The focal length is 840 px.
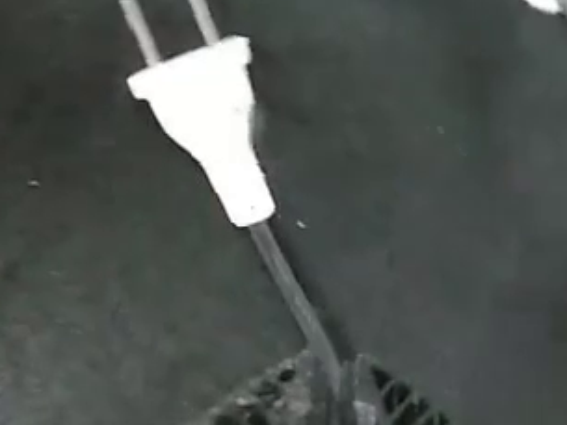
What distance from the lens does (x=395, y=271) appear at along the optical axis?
19.9 centimetres

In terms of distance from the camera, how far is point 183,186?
19.4 centimetres

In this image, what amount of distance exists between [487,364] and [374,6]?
3.57 inches

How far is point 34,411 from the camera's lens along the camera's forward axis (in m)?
0.207

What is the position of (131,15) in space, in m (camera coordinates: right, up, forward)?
(-0.031, 0.041, 0.185)

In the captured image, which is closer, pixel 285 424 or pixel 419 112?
pixel 285 424

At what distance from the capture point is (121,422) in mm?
207

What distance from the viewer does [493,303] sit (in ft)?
0.660

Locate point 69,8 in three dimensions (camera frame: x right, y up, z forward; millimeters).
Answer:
(-43, 42, 185)

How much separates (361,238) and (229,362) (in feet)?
0.144

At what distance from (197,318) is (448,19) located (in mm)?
89

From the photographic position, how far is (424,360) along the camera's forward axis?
205 millimetres

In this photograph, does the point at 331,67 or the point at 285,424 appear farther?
the point at 331,67

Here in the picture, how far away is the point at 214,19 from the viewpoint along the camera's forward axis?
185mm

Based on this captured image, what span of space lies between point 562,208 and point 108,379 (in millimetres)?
115

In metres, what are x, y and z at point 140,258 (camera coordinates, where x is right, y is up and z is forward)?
(-0.032, -0.011, 0.198)

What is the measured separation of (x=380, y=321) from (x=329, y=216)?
0.029 metres

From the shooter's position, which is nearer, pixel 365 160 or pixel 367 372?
pixel 367 372

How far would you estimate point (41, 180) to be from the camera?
0.194 m

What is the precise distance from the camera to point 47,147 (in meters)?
0.192
